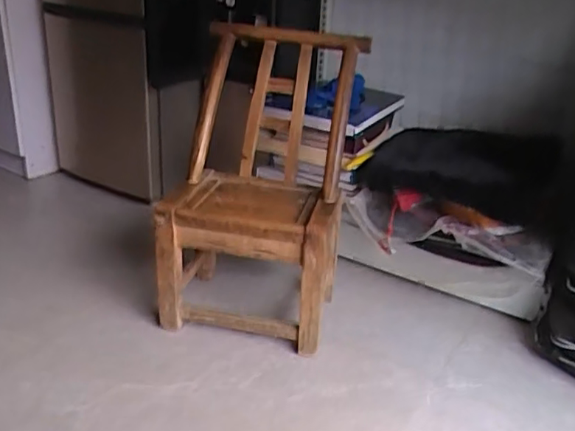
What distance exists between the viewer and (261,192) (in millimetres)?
1445

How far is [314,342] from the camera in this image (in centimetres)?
127.9

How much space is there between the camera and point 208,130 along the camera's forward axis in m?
1.354

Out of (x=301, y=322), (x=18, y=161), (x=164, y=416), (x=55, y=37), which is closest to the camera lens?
(x=164, y=416)

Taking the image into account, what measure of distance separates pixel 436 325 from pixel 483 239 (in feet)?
0.809

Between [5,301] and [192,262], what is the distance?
1.610ft

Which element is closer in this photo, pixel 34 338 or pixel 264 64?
pixel 264 64

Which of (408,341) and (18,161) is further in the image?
(18,161)

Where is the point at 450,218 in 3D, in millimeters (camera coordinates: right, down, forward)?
(406, 8, 1465)

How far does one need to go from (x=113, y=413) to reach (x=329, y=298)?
1.871 ft

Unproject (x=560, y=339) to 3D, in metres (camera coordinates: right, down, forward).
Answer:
(0.603, 0.274, 1.294)

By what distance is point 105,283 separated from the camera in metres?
1.626

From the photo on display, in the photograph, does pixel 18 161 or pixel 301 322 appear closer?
pixel 301 322

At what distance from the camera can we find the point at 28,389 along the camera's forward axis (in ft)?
3.911

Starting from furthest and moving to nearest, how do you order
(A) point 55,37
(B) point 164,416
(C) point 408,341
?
(A) point 55,37
(C) point 408,341
(B) point 164,416

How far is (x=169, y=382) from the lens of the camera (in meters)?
1.268

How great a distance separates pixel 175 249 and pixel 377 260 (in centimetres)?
56.5

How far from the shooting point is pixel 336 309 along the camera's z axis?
1.554 metres

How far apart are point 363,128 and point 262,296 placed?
0.549 meters

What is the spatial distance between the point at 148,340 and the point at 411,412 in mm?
635

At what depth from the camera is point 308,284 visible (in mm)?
1280

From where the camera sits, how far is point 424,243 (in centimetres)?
145.2

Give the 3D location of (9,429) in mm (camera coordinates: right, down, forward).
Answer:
(-535, 411, 1130)
